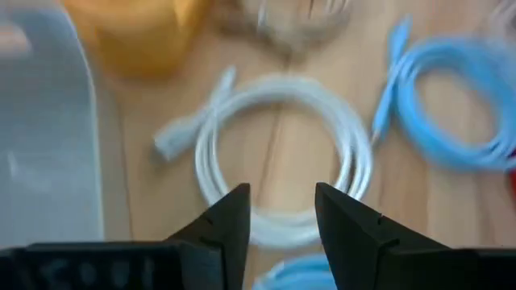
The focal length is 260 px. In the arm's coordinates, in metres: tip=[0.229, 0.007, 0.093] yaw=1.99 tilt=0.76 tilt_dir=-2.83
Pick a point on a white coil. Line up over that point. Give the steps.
White coil: at (282, 157)
Where the gripper would land: (262, 220)
Offset right in the picture: about 0.018 m
Offset up in the picture: about 0.052 m
Picture right, in the arm's axes = (cos(yaw), sin(yaw)) = (cos(1.99), sin(1.99)) = (-0.407, 0.913)
Picture up, in the arm's axes = (-sin(yaw), cos(yaw)) = (-0.913, -0.407)
Move = offset right * picture right + offset up * picture up = 0.018 * (-0.407, 0.913) + 0.052 * (-0.913, -0.407) = (-0.055, -0.005) m
New position = tip + move = (0.229, 0.007) + (-0.055, -0.005) = (0.174, 0.002) m
Length of the move = sqrt((-0.055)^2 + (-0.005)^2) = 0.055 m
Already lined up (within 0.02 m)? 0.055 >= 0.02, so no
